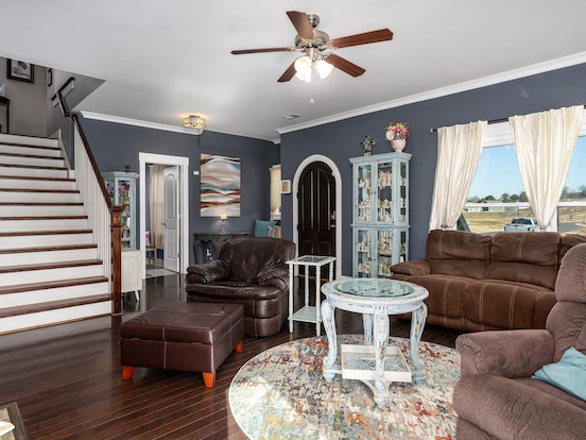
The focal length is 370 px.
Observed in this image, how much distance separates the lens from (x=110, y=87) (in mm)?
4697

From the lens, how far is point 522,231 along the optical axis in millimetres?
4324

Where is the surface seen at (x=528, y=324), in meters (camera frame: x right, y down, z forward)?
(2.00, 0.89, 3.17)

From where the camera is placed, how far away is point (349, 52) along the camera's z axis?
3.60m

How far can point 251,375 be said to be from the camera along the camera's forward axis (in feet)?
9.16

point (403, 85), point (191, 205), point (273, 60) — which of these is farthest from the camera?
point (191, 205)

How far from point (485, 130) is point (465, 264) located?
5.34 ft

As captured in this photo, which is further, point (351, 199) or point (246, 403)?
point (351, 199)

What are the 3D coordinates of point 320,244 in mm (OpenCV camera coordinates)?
(470, 434, 6474)

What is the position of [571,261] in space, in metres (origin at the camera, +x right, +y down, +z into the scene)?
(1.53, 0.23, 2.05)

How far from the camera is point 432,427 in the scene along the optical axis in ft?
6.92

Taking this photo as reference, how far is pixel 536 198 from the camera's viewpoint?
13.2 feet

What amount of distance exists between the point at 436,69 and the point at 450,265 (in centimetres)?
218

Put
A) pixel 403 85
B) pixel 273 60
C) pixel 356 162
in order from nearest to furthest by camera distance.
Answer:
pixel 273 60
pixel 403 85
pixel 356 162

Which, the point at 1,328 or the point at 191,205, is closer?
the point at 1,328

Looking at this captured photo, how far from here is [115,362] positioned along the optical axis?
3.05 m

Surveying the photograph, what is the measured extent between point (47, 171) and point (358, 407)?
5.87 meters

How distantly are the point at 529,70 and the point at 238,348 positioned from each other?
4.19 m

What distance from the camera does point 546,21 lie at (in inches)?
120

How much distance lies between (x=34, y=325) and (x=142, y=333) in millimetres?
2076

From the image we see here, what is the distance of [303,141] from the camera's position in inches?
269

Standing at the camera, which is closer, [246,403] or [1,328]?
[246,403]

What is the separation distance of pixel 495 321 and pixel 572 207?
1.64 meters
